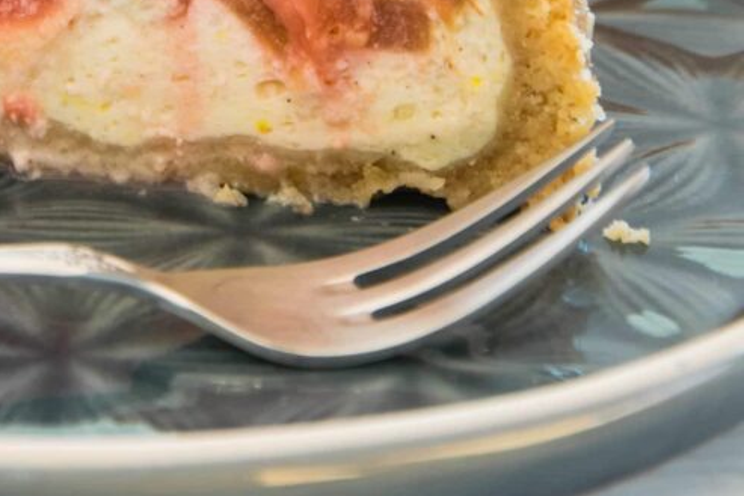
the cream colored filling @ column 174, row 71 depth estimate: 17.2 in
the fork tine @ column 489, row 282 / the cream colored filling @ column 174, row 71 distance: 2.0 in
